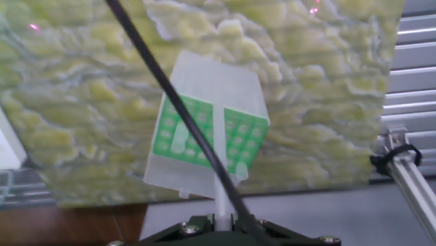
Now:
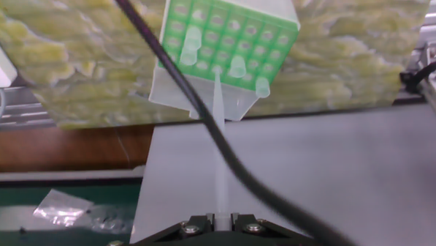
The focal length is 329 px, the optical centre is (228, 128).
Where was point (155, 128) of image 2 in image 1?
[149, 207]
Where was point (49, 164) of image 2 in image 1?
[40, 243]
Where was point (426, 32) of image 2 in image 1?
[386, 121]
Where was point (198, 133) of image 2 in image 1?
[188, 210]
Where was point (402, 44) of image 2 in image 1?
[367, 130]
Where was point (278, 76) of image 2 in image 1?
[260, 159]
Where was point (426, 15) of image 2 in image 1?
[384, 107]
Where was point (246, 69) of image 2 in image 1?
[227, 155]
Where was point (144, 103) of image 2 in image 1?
[139, 183]
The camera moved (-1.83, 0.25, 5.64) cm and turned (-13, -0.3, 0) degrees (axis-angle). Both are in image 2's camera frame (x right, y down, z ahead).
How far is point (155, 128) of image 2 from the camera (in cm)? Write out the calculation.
In image 1: (149, 207)
Lens distortion: small
Corrected for the turn = (149, 207) rotated by (13, 0.3, 0) degrees = (153, 131)
Disparity in y = 131 − 128 = 3 px, too small to triangulate
Depth ≈ 73.2 cm
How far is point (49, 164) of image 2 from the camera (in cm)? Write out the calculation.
In image 1: (40, 243)
Lens distortion: small
Corrected for the turn = (40, 243) rotated by (13, 0.3, 0) degrees = (52, 164)
Disparity in x = 52 − 49 = 3 px, too small to triangulate
Depth ≈ 192.3 cm
